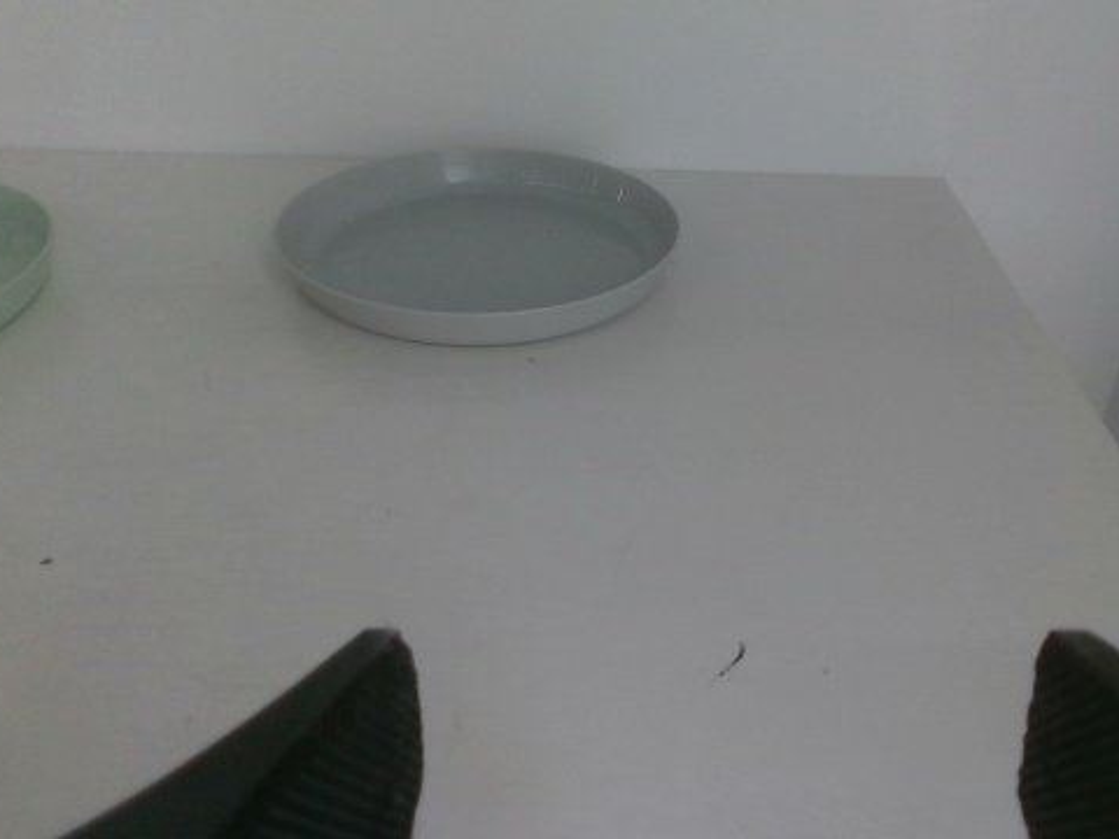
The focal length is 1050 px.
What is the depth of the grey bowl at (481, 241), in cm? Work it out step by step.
Physical span ≈ 18.3 cm
Opposite edges: (276, 248), (674, 248)
Span in the image = 674 - 276 = 398 px
Depth = focal length · physical span / span in the image = 1050 · 18.3 / 398 = 48.3 cm
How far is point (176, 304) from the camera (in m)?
0.465
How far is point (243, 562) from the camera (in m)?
0.335
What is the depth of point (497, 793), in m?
0.270
